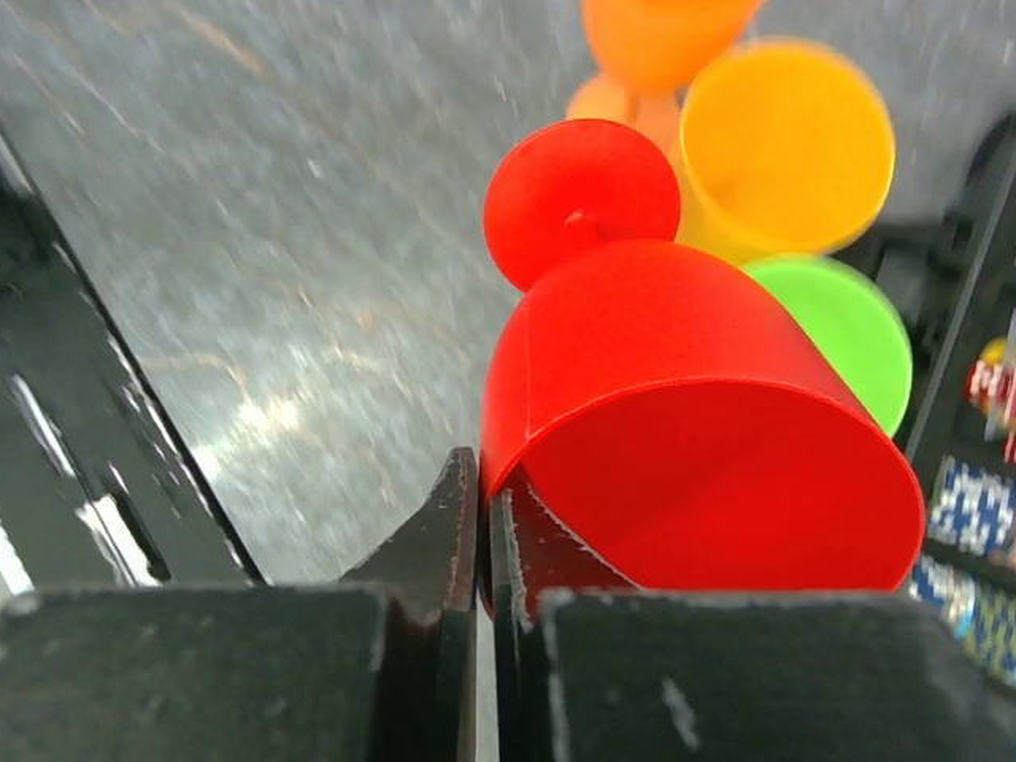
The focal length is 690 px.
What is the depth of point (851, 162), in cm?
28.2
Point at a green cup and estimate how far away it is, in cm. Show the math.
Pixel: (831, 297)
Edge pixels: (792, 257), (909, 391)
Span in the image = sqrt((909 - 792)^2 + (391 - 257)^2) = 178 px
Physical span ≈ 6.8 cm
Distance from the camera = focal length * physical span / span in the image = 690 * 6.8 / 178 = 26.4 cm
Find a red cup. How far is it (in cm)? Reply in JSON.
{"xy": [705, 453], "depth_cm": 15.7}
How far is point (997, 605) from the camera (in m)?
0.333
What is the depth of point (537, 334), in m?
0.140
